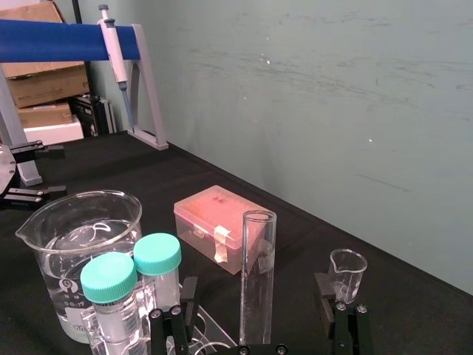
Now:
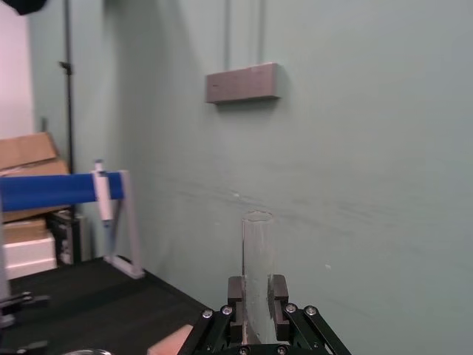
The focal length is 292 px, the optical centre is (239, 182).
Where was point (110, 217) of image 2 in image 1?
[125, 79]
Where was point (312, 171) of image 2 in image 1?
[367, 20]
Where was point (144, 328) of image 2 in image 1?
[170, 191]
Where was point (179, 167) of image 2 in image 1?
[201, 33]
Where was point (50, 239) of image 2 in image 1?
[77, 124]
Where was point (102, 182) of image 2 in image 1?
[111, 34]
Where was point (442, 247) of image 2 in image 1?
out of view
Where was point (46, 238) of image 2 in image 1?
[73, 123]
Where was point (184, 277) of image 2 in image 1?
[211, 158]
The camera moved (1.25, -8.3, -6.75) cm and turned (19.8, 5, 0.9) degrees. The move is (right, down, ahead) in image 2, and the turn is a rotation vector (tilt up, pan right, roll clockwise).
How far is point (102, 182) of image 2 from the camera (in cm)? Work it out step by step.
Same point in image 1: (111, 34)
Lens distortion: small
Corrected for the turn = (111, 34) rotated by (-19.8, -5, -0.9) degrees = (93, 144)
Disparity in y = 144 - 182 = -38 px
Pixels from centre = 144 - 182 = -38 px
Depth = (focal length * move down - pixels from centre * move ahead) / disparity = (292 * (-8.3) - (-38) * (-6.75)) / (-38) = (-2423.6 - 256.5) / (-38) = -2680.1 / (-38) = 70.5 cm
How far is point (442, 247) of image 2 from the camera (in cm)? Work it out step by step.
Same point in image 1: out of view, so can't triangulate
Depth ≈ 58.2 cm
